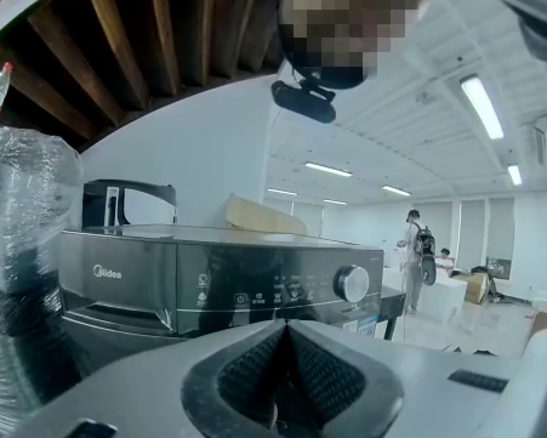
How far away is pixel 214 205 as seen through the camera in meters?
1.611

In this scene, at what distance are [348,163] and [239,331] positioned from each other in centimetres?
444.6

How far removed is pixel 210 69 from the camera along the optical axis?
1.384 metres

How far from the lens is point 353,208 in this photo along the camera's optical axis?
6129 millimetres

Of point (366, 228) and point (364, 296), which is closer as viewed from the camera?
point (364, 296)

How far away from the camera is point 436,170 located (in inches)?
129.38

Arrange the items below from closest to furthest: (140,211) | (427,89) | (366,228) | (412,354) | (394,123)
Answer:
(412,354) < (140,211) < (427,89) < (394,123) < (366,228)

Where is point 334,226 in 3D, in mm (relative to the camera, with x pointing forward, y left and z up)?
(6233, -2131, -242)

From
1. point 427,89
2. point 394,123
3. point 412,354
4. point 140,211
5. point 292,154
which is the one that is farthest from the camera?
point 292,154

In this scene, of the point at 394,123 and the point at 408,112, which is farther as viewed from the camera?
the point at 394,123

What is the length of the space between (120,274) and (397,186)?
19.818 ft

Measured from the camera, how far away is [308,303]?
0.861ft

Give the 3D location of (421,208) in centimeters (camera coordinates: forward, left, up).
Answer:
(492.4, -475.7, 42.9)

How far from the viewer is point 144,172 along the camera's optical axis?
4.479ft

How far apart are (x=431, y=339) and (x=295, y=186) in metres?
4.851

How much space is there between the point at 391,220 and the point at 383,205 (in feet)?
1.964

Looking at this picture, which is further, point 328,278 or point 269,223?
point 269,223

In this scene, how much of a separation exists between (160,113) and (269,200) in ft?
14.532

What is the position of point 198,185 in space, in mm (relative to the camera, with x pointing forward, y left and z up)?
(1544, 657, 302)

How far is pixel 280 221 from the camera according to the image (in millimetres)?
1169

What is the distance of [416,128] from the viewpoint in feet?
7.181

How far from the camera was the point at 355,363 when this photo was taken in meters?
0.056

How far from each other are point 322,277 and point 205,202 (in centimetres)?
149.1
